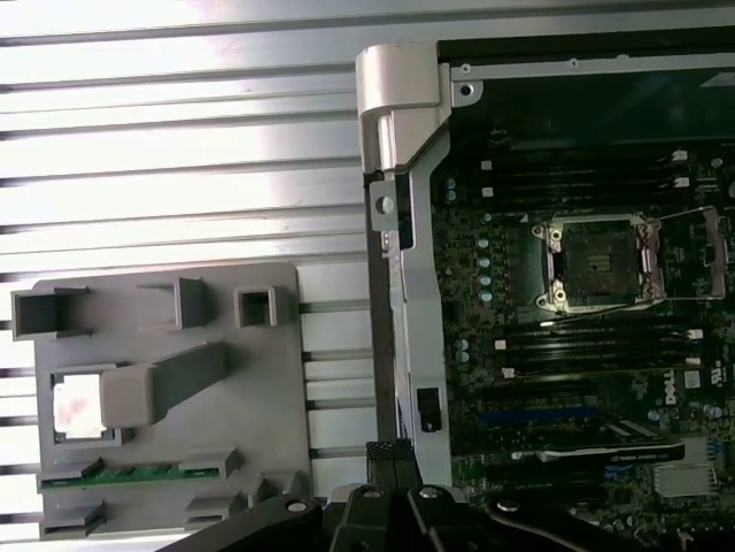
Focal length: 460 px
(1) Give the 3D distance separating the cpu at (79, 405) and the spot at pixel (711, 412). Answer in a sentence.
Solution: The actual distance between the cpu at (79, 405) and the spot at pixel (711, 412) is close to 489 millimetres.
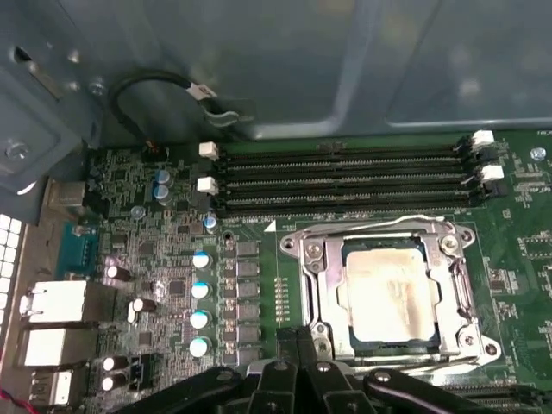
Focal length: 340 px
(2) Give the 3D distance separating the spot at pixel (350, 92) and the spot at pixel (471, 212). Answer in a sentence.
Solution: The actual distance between the spot at pixel (350, 92) and the spot at pixel (471, 212) is close to 92 millimetres.
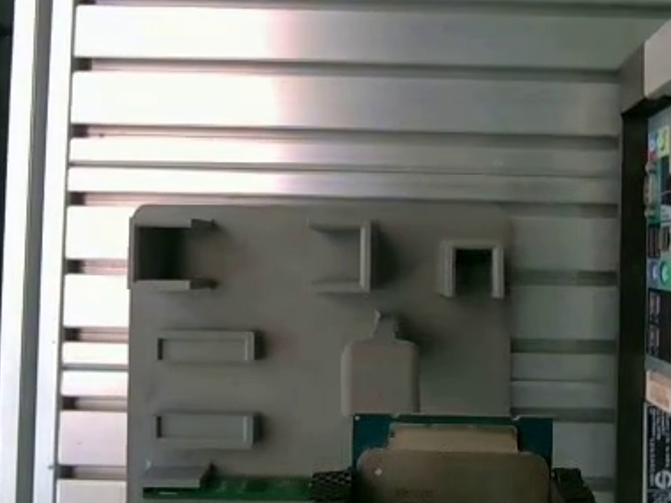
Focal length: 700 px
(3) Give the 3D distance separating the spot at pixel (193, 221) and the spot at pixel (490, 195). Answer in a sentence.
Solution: The actual distance between the spot at pixel (193, 221) and the spot at pixel (490, 195) is close to 166 millimetres.
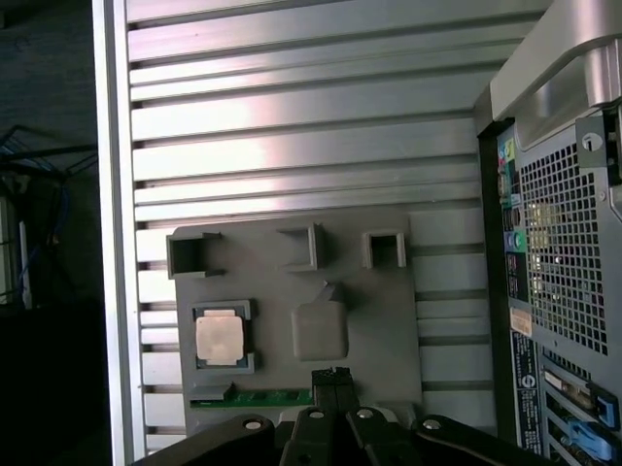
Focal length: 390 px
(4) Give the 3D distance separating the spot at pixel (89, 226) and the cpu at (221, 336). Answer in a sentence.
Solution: The actual distance between the spot at pixel (89, 226) and the cpu at (221, 336) is close to 1170 millimetres.
